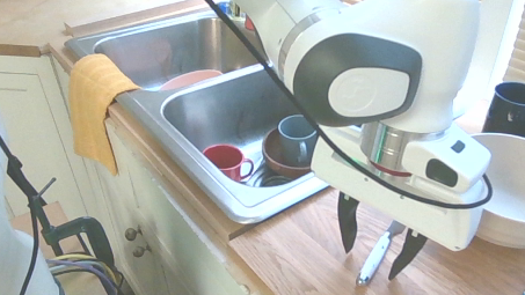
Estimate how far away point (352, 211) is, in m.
0.554
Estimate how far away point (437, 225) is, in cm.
47.1
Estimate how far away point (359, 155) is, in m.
0.505
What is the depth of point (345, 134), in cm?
50.9
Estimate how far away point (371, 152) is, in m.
0.462
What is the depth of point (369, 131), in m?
0.456
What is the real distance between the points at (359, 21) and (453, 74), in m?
0.099
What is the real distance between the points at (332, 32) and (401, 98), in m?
0.082
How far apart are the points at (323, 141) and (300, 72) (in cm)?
17.4
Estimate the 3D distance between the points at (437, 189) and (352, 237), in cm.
17.5
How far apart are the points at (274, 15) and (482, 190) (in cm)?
26.6
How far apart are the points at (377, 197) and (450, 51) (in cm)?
18.7
